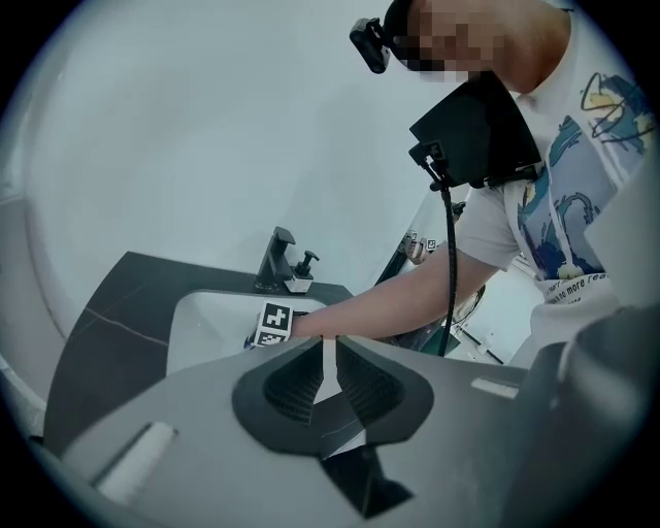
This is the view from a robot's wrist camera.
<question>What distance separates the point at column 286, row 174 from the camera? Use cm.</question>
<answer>38.2cm</answer>
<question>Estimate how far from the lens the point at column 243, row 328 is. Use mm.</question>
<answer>378mm</answer>
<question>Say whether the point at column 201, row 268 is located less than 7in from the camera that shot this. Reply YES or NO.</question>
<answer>NO</answer>
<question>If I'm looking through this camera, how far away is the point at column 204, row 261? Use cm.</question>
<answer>36.8cm</answer>
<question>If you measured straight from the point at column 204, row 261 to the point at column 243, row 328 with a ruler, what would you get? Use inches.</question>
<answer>8.6in</answer>
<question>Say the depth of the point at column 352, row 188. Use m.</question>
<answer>0.505m</answer>
